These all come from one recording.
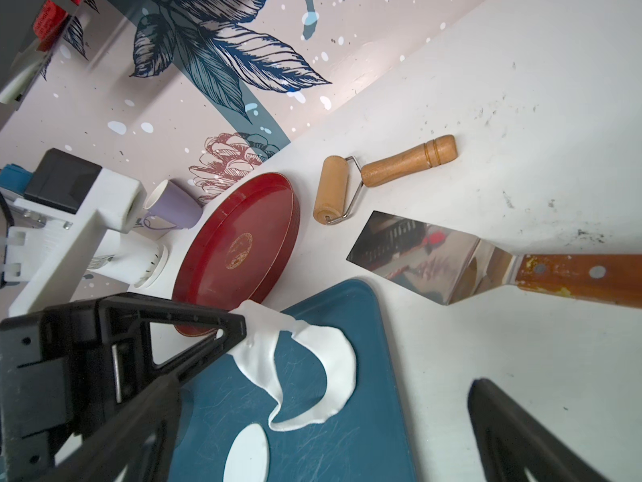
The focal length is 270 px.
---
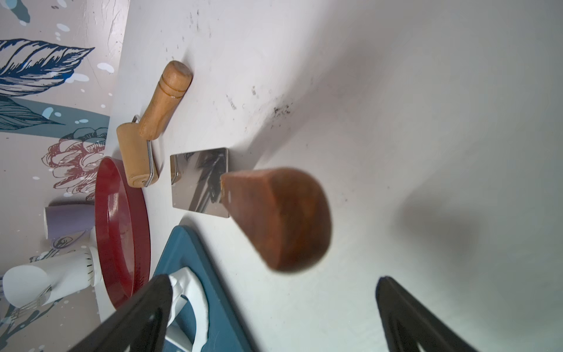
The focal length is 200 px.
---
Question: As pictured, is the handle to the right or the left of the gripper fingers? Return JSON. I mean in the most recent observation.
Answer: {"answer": "left"}

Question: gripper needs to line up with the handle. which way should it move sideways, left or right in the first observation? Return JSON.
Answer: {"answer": "right"}

